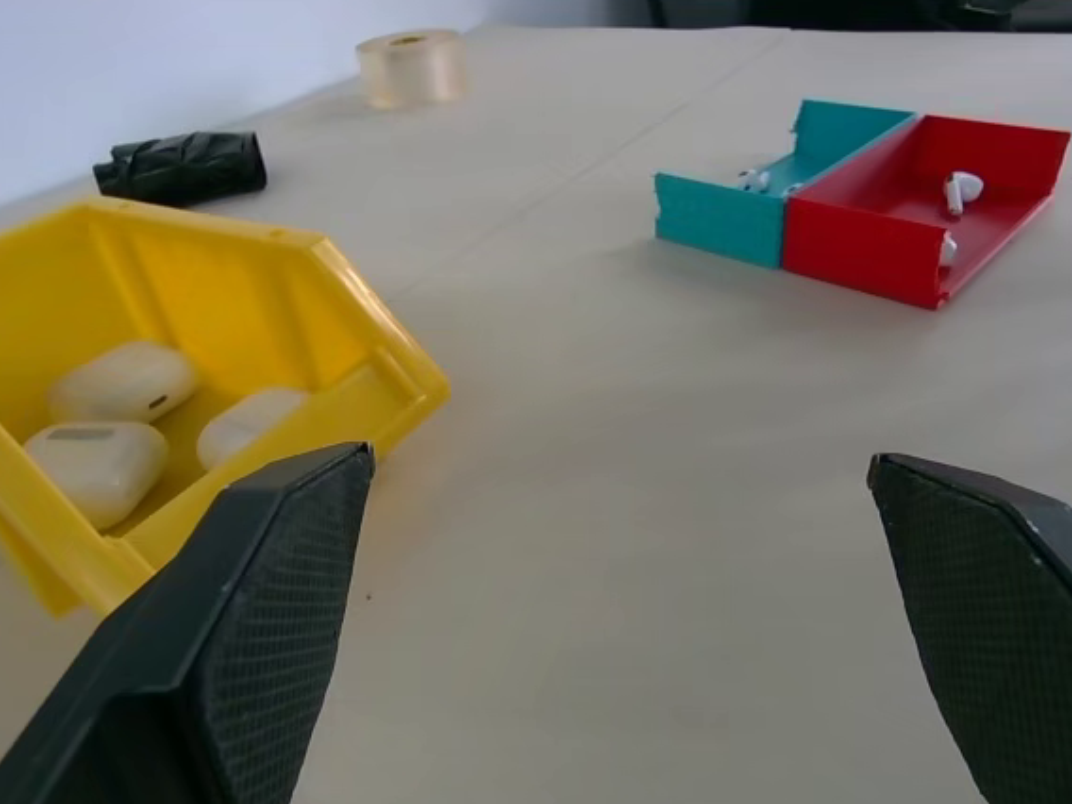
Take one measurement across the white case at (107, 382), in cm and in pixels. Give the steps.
Real size ~ 5.4 cm
Edges: (57, 382), (197, 382)
Size in the image = 197 - 57 = 140 px
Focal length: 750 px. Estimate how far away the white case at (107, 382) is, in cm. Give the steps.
Depth = focal length * real size / size in the image = 750 * 5.4 / 140 = 28.9 cm
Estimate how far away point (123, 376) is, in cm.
30.0
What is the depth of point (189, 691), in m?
0.056
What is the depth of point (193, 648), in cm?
5.8
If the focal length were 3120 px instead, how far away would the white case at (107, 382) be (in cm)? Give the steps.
Depth = focal length * real size / size in the image = 3120 * 5.4 / 140 = 120.3 cm
